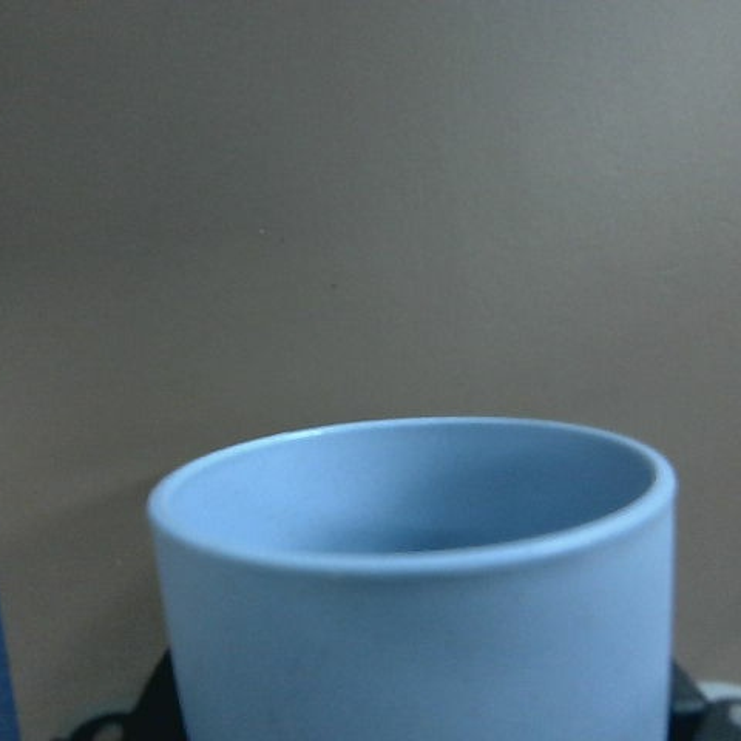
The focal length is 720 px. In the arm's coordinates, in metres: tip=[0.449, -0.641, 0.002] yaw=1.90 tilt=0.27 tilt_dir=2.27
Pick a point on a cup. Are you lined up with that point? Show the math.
Cup: pixel (433, 578)
Spot straight below the gripper: (393, 621)
Offset right in the picture ≈ -0.018 m, after correcting for the viewing angle (in raw pixels, the point is right of the landing spot)
Offset up in the picture ≈ 0.031 m
Picture right, in the arm's axes = (cos(yaw), sin(yaw)) = (cos(1.90), sin(1.90)) = (-0.323, 0.946)
Picture up, in the arm's axes = (-sin(yaw), cos(yaw)) = (-0.946, -0.323)
Move = offset right · picture right + offset up · picture up = -0.018 · (-0.323, 0.946) + 0.031 · (-0.946, -0.323) = (-0.024, -0.027) m
Target = tip + move = (0.449, -0.641) + (-0.024, -0.027) = (0.425, -0.668) m
Distance to move = √((-0.024)² + (-0.027)²) = 0.036 m
Lined up (within 0.02 m)? 0.036 ≥ 0.02, so no
